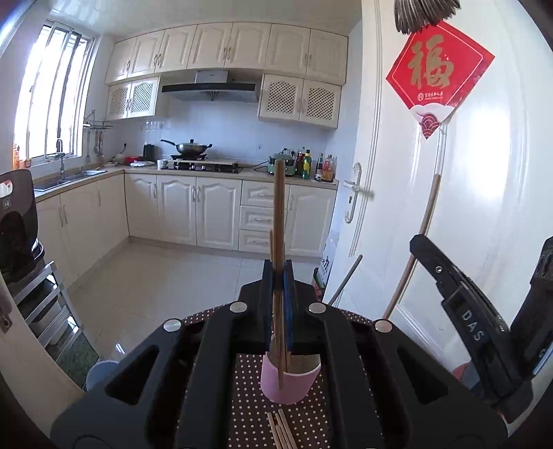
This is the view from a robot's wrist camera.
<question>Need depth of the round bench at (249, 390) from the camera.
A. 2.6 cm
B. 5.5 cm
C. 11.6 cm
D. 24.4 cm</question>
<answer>D</answer>
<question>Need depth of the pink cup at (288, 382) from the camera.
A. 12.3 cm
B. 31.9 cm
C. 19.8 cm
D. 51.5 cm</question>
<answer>C</answer>
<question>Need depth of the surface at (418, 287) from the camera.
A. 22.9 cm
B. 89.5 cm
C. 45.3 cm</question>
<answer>C</answer>
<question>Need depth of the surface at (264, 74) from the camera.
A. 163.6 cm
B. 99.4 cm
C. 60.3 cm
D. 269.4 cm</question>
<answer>A</answer>
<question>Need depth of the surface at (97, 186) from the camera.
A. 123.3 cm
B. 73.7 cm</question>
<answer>A</answer>
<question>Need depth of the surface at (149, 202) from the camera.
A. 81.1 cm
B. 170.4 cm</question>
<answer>B</answer>
